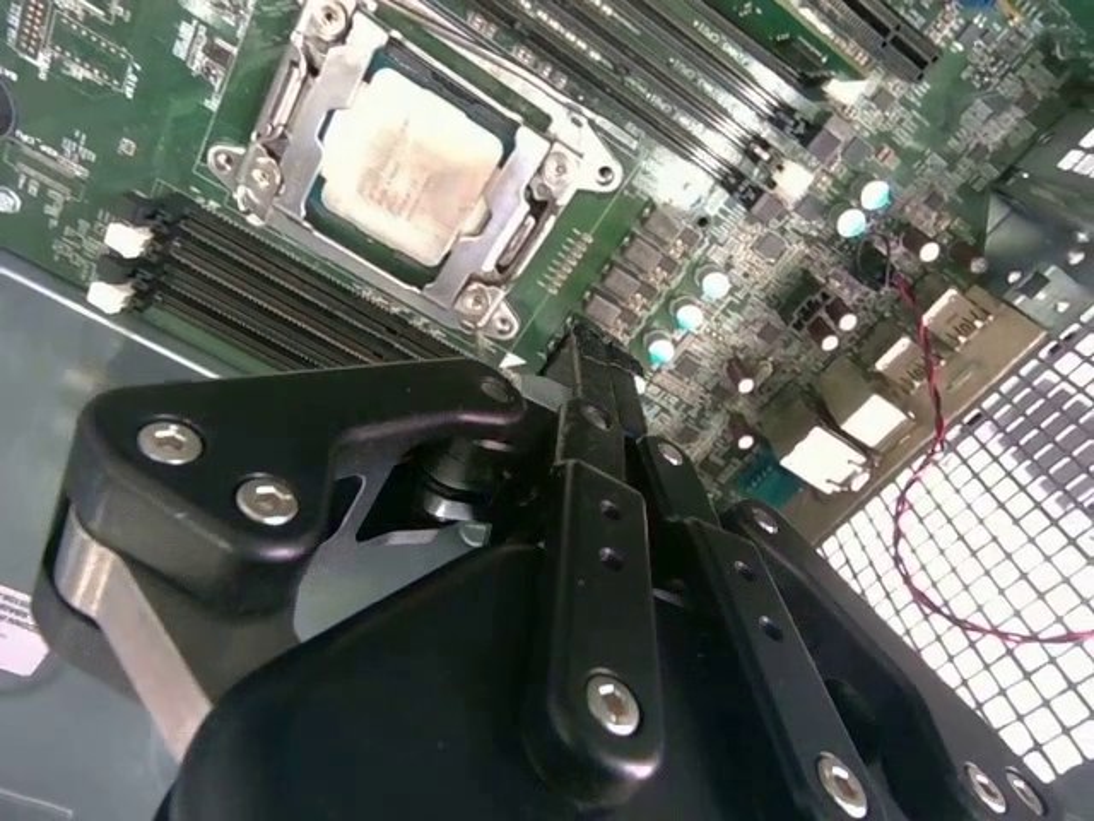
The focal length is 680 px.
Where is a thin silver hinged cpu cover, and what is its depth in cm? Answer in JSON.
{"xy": [299, 163], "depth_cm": 18.6}
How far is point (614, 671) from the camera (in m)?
0.066
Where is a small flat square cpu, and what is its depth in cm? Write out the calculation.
Position in the image: (409, 163)
Opposite edges: (332, 120), (483, 215)
Apparent span = √((483 − 332)² + (215 − 120)²) = 178 px
True span ≈ 4.7 cm
Depth = focal length × true span ÷ apparent span = 680 × 4.7 ÷ 178 = 18.0 cm
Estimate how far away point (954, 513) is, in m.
0.177
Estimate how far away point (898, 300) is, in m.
0.210
